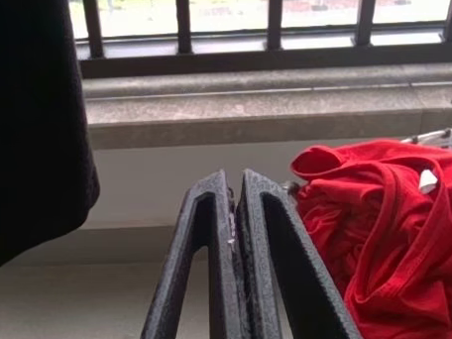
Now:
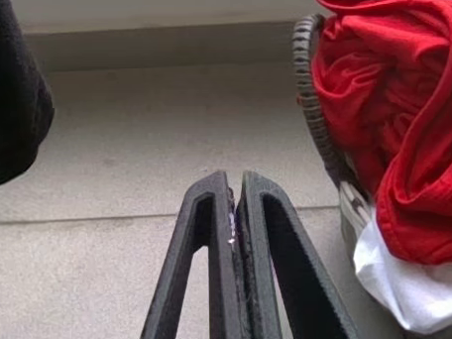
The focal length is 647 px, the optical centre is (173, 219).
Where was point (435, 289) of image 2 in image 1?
out of view
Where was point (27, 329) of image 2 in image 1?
out of view
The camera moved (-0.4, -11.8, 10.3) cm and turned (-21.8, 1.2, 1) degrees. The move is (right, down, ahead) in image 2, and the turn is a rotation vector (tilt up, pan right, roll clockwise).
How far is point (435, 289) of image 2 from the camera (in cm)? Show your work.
Match in image 1: out of view, so can't triangulate
Depth ≈ 40.0 cm
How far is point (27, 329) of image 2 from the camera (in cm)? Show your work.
Match in image 1: out of view, so can't triangulate
Depth ≈ 76.5 cm
